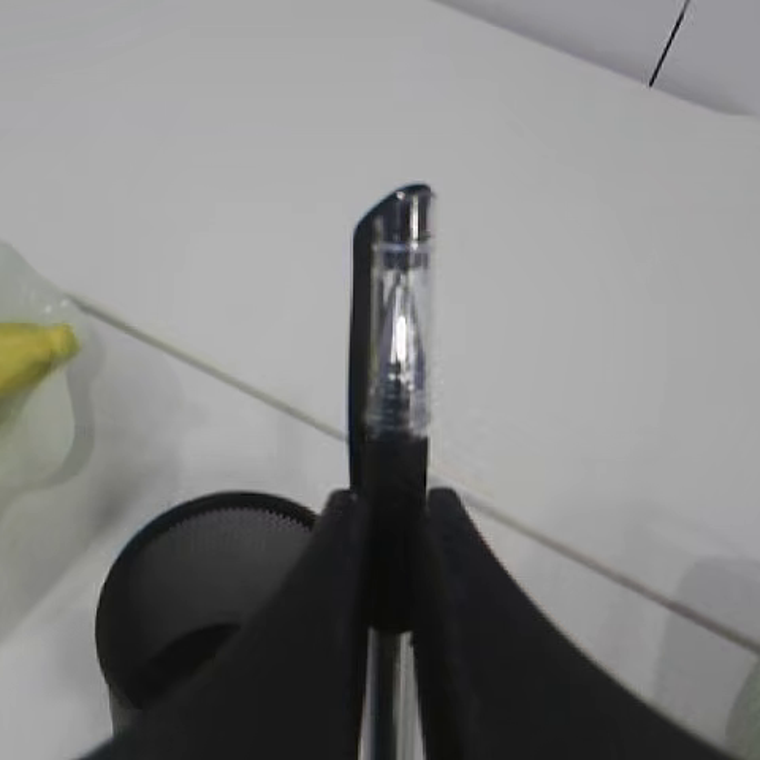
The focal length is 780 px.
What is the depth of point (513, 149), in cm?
67.3
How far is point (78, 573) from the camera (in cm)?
34.5
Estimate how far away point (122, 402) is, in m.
0.414
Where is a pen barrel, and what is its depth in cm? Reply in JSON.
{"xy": [396, 341], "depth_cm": 10.9}
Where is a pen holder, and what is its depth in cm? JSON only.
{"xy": [201, 610], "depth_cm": 30.2}
